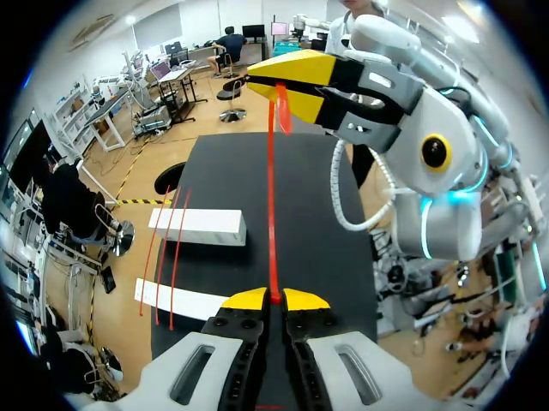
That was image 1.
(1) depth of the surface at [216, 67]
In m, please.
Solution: 2.8
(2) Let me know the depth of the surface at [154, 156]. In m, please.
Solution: 1.8
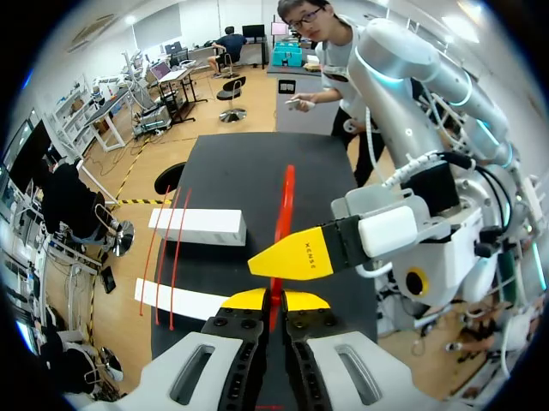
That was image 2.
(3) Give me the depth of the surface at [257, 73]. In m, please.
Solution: 3.0
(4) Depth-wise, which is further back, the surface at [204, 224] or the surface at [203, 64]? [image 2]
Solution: surface at [203, 64]
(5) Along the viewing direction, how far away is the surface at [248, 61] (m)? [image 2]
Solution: 3.3
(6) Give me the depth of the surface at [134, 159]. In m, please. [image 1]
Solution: 1.8
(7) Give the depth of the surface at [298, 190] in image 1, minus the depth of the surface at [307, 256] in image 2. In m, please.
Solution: 0.5
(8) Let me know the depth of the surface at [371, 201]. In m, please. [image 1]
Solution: 1.5
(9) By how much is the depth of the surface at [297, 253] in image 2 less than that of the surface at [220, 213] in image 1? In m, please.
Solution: 0.4
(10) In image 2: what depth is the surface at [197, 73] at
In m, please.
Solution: 3.3
